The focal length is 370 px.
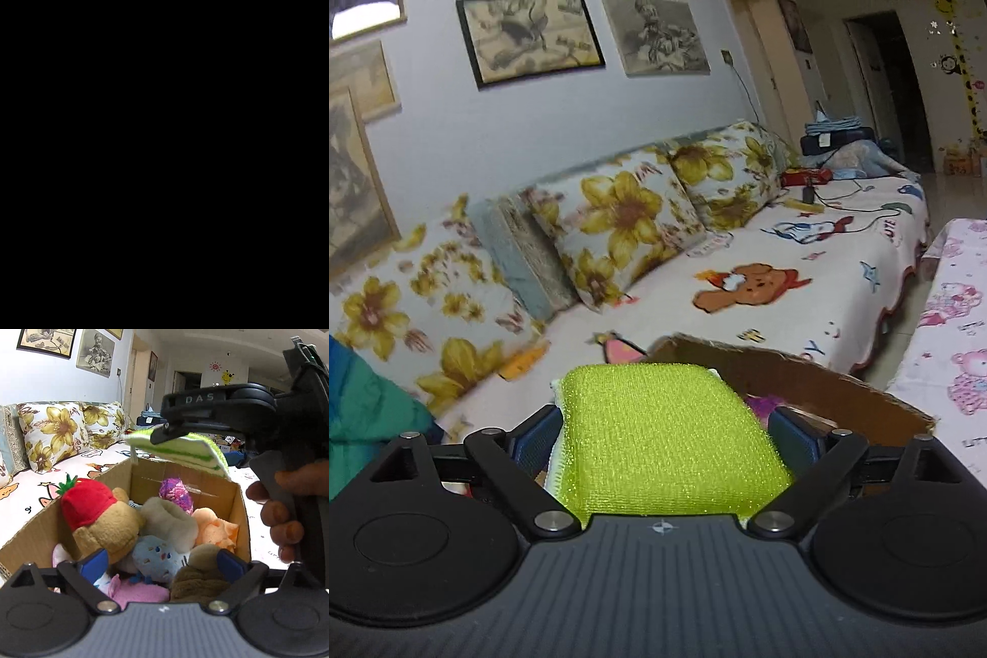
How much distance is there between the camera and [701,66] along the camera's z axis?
132.1cm

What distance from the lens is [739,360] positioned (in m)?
0.202

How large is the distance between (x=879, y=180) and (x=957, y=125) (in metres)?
2.213

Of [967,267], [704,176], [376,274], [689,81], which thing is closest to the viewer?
[967,267]

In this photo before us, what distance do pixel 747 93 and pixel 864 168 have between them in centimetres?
71.9

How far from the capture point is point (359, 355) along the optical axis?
0.496 metres

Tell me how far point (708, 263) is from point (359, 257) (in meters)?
0.831

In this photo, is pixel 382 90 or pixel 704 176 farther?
pixel 704 176

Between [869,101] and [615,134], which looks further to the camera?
[869,101]

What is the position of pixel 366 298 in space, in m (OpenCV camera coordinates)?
(-0.524, -0.054, 0.529)

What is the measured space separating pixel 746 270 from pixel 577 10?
106.4 centimetres

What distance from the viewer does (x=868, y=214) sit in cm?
89.7

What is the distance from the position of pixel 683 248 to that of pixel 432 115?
76.2cm

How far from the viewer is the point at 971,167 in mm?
2091

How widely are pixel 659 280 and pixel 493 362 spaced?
401 mm

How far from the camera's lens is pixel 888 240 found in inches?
29.25

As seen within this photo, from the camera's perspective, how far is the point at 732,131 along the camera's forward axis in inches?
45.09

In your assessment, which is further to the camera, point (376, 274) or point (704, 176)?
point (704, 176)

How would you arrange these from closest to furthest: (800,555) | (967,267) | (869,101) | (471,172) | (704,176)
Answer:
1. (800,555)
2. (967,267)
3. (471,172)
4. (704,176)
5. (869,101)

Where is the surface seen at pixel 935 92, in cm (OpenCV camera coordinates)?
(231.2, -197.3, 203.1)

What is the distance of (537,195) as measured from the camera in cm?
78.8

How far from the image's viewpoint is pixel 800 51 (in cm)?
192.2

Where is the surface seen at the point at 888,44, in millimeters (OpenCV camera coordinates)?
(2197, -2737, 2311)
